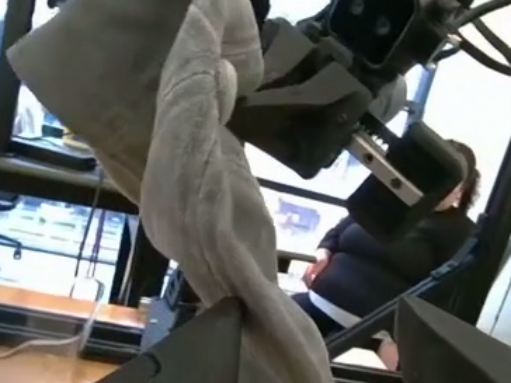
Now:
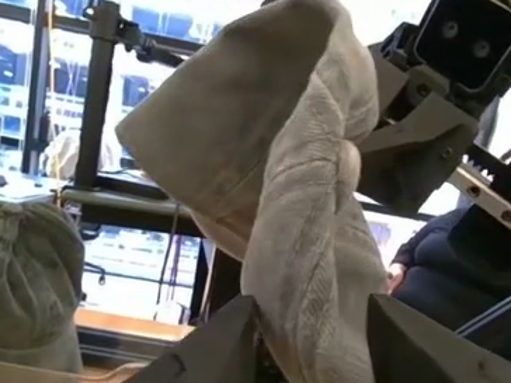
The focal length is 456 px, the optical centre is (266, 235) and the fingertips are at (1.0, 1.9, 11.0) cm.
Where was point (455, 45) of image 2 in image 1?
[361, 21]
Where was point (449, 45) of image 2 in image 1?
[356, 21]
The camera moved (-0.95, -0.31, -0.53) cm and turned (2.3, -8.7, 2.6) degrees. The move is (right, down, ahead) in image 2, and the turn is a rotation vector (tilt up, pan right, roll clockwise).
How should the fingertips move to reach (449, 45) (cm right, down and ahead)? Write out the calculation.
Match in image 1: (356, 21)
Lens distortion: too large to triangulate
Depth: about 23.2 cm
Right of the camera: about 9.4 cm
Down from the camera: about -9.8 cm
From the fingertips = (right, down, depth) - fingertips = (9.4, -9.8, 23.2) - (1.0, 1.9, 11.0) = (8.4, -11.7, 12.2) cm
Is that point where the fingertips would close? no
